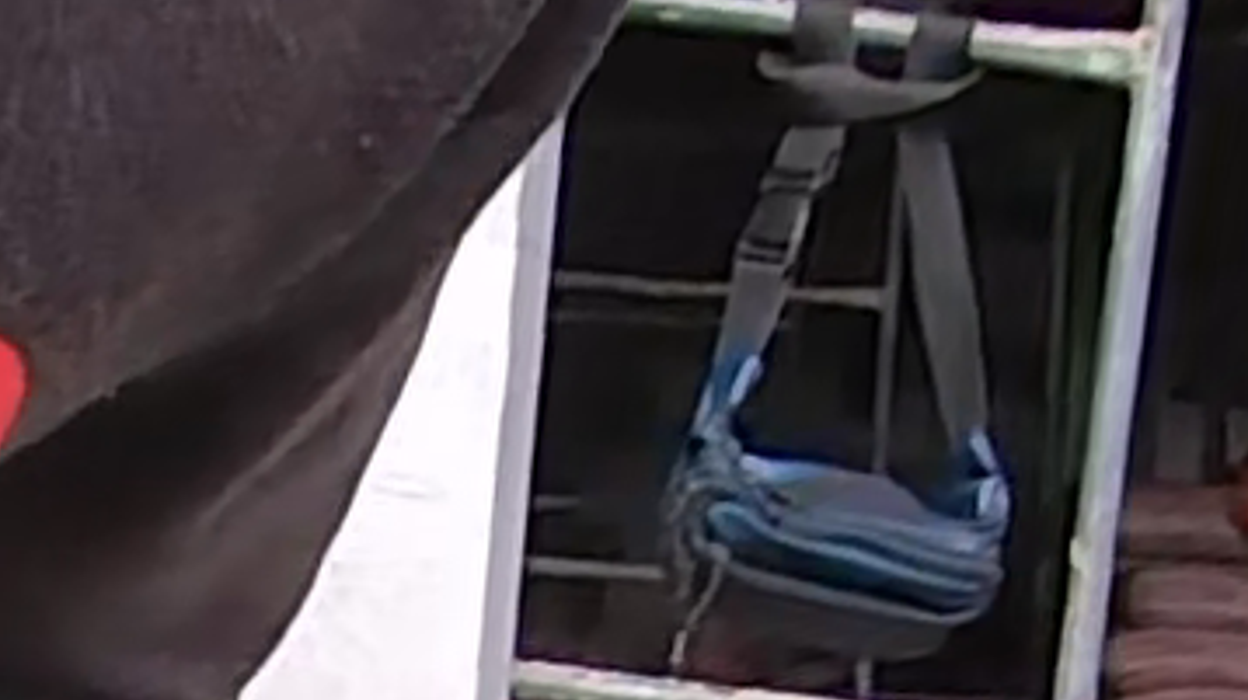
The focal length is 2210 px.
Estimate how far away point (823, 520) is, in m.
1.263
